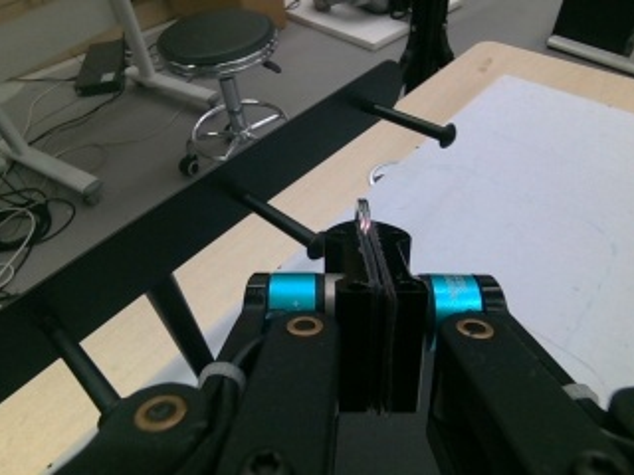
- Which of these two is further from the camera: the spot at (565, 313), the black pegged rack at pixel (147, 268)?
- the spot at (565, 313)
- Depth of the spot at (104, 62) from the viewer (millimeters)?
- 1928 millimeters
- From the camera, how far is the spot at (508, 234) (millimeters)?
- 363 millimeters
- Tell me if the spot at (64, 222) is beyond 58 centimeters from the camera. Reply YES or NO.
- YES
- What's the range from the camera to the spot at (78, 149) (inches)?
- 63.2 inches
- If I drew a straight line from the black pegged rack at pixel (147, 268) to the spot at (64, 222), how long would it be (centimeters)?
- 143.7 centimeters
